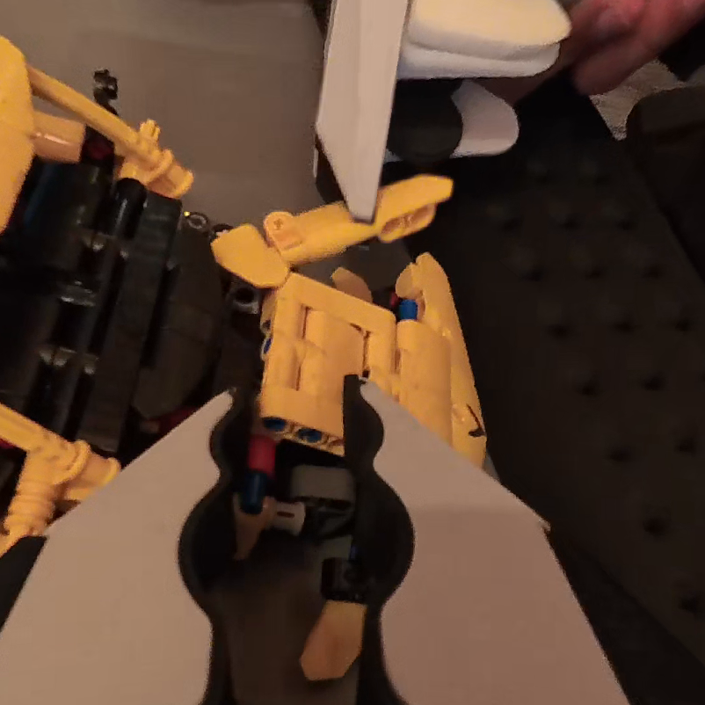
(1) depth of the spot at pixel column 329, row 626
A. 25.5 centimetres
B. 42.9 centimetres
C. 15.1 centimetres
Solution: C.
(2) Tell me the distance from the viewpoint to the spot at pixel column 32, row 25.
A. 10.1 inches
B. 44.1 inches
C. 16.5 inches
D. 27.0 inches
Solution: A.
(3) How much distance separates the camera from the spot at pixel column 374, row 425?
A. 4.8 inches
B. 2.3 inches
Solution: A.
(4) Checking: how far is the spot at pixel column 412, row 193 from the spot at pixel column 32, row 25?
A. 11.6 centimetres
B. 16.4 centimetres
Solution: B.
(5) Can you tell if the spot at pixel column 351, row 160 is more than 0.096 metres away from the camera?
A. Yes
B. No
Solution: A.
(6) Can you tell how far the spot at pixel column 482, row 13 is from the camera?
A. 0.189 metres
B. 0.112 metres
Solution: A.
